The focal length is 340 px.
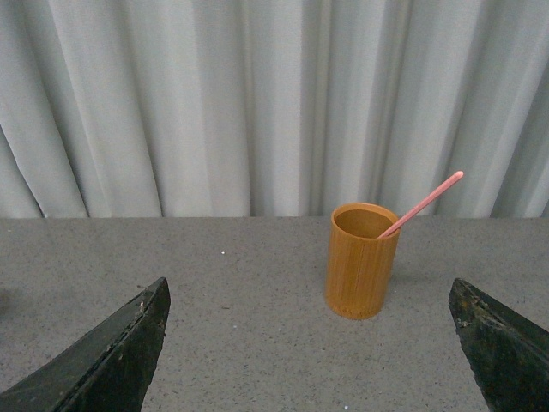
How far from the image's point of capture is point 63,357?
67 mm

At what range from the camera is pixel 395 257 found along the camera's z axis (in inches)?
21.57

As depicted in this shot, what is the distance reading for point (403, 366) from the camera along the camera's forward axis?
382 mm

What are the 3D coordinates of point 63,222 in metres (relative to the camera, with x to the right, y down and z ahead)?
(-0.395, 0.024, 0.633)

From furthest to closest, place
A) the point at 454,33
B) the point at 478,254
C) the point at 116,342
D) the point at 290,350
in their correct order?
the point at 478,254 → the point at 454,33 → the point at 290,350 → the point at 116,342

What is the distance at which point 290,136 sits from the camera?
579 millimetres

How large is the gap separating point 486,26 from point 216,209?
529 mm

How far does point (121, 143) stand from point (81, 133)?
3.19 inches

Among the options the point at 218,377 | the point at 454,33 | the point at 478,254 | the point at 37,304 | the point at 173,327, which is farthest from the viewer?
the point at 478,254

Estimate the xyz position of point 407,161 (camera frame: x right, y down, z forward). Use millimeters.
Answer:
(246, -89, 629)

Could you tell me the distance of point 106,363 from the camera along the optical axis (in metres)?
0.07

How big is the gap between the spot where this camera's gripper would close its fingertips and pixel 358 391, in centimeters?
31.7

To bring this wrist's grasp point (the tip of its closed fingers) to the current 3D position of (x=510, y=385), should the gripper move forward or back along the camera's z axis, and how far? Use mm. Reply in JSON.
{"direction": "back", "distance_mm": 23}

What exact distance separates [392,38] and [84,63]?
0.46 meters

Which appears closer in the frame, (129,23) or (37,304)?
(37,304)

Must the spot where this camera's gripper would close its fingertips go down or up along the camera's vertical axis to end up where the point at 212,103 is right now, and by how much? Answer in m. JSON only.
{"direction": "up", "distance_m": 0.190}

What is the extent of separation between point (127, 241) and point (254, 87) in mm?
338

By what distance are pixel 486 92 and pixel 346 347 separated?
47.9 cm

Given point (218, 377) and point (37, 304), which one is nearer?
point (218, 377)

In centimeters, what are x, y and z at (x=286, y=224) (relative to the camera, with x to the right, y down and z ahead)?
(2.2, 2.6, 62.9)

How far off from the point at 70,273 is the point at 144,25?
39.1 centimetres

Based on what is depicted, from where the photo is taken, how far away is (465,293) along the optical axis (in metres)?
0.09

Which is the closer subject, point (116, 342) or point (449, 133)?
point (116, 342)

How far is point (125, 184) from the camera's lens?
61.0cm

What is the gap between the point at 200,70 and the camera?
505mm

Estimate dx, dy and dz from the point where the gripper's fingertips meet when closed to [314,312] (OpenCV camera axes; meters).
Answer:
(0.044, 0.111, 0.347)

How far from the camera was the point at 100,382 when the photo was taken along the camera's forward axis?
0.07 metres
